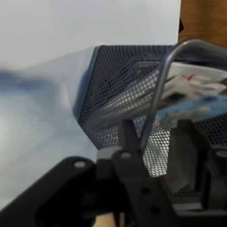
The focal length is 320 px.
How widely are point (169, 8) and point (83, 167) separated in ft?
0.675

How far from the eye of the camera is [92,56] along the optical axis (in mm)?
261

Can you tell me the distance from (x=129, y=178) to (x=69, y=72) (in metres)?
0.165

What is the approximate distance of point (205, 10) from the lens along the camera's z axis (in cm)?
119.3

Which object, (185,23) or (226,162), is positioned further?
(185,23)

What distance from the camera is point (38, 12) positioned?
9.10 inches

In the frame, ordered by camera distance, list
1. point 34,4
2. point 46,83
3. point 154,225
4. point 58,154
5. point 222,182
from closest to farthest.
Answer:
point 154,225
point 222,182
point 34,4
point 46,83
point 58,154

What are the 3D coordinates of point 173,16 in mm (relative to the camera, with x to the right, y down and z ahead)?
(53, -86, 284)

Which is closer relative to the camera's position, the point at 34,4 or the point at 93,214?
the point at 93,214

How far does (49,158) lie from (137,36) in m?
0.129

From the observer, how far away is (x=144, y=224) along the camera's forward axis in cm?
8.3

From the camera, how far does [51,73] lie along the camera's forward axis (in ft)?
0.821

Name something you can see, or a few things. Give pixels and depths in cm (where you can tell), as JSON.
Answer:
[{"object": "basket", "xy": [114, 77], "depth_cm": 22.4}, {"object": "light blue sachet", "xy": [208, 106]}]

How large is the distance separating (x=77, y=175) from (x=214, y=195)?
54 millimetres

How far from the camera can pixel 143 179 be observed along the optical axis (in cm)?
10.5

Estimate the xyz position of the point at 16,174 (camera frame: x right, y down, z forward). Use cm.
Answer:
(-8.1, 5.1, 26.4)

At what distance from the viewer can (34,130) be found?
0.259m

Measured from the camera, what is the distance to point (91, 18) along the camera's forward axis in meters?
0.250
